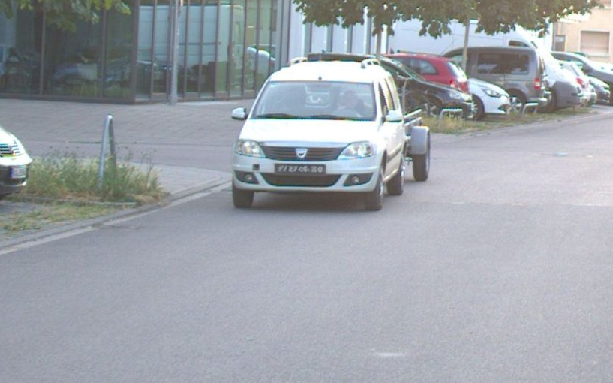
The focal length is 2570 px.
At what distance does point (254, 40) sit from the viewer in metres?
73.5

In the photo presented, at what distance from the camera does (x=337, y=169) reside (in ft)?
94.1

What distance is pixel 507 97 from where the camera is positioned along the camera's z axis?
203ft

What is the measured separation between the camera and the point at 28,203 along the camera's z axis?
2813 centimetres

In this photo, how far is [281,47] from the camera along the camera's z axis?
67.1 meters

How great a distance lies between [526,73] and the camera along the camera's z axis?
6666cm

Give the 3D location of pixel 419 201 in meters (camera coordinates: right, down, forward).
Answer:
(1.35, 0.12, 30.79)

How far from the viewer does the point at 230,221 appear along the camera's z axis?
1074 inches

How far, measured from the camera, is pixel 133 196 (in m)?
28.8

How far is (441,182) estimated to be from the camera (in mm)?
35077
